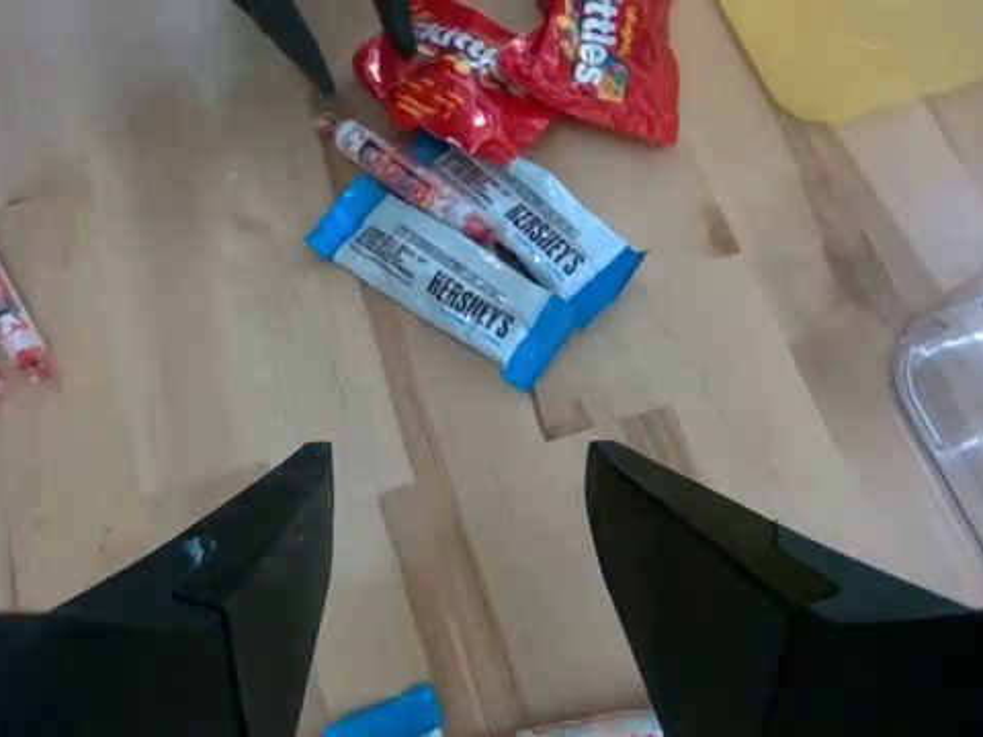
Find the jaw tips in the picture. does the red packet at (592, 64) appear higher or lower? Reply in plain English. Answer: In the picture, the red packet at (592, 64) appears higher than the jaw tips.
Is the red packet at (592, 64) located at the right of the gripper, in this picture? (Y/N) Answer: Y
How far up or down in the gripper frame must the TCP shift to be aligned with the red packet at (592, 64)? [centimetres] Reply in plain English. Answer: The up/down move of the end effector in its own frame that lines it up with the red packet at (592, 64) is 7.3 cm up.
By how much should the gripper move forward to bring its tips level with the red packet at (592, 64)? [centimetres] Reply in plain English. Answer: The gripper's remaining advance to be level with the red packet at (592, 64) is 16.5 cm.
